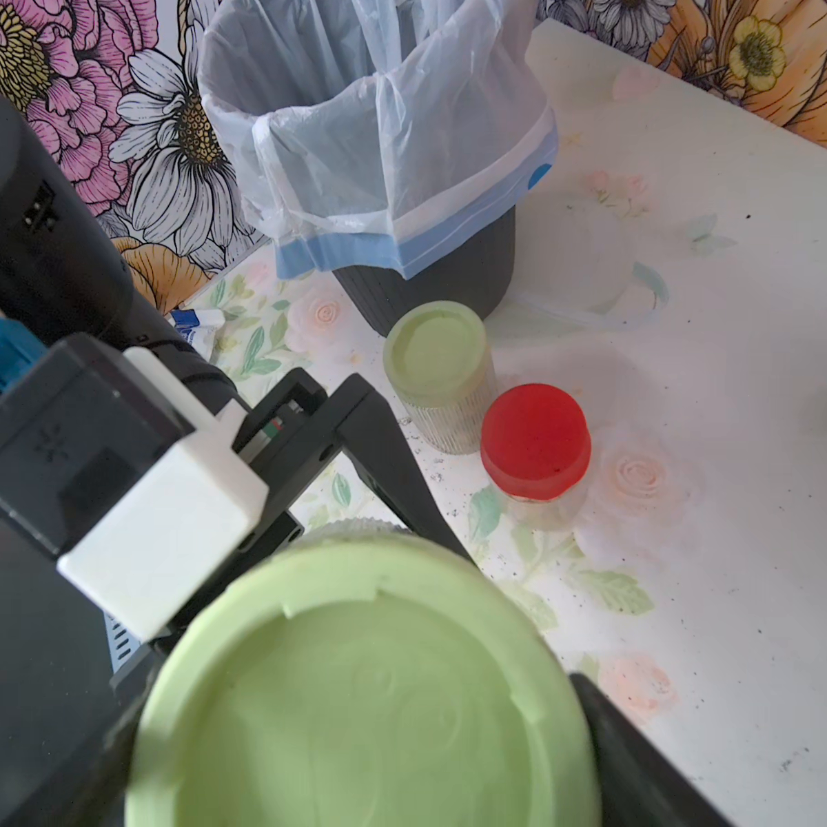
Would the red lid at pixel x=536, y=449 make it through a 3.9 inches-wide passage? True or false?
true
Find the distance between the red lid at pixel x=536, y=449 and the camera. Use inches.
11.8
